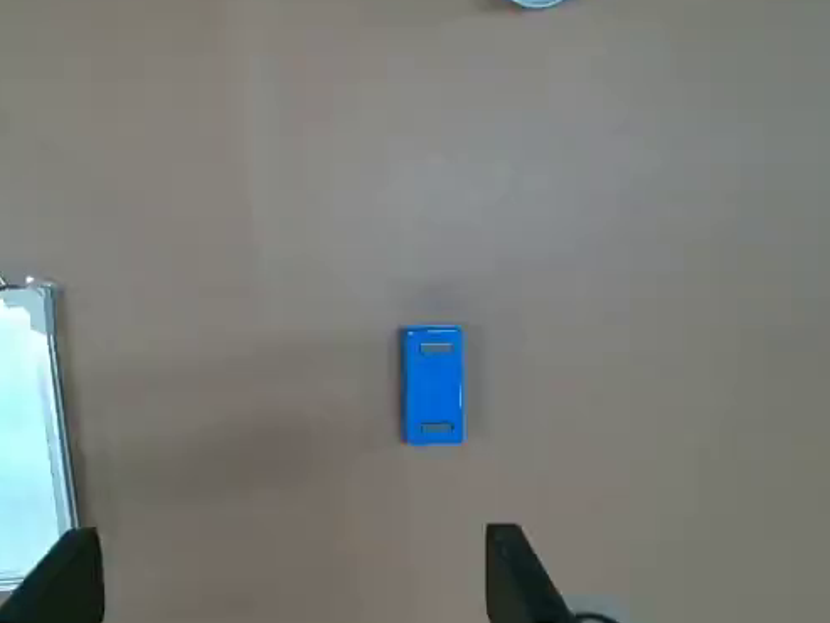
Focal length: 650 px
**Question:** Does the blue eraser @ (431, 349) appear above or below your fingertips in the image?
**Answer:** above

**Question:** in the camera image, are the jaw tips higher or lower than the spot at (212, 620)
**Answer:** higher

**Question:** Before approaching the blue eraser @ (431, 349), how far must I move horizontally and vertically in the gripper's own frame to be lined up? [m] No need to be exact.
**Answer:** 0.09 meters right / 0.04 meters down

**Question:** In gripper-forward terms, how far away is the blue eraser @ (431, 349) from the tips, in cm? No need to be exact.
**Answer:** 43 centimeters

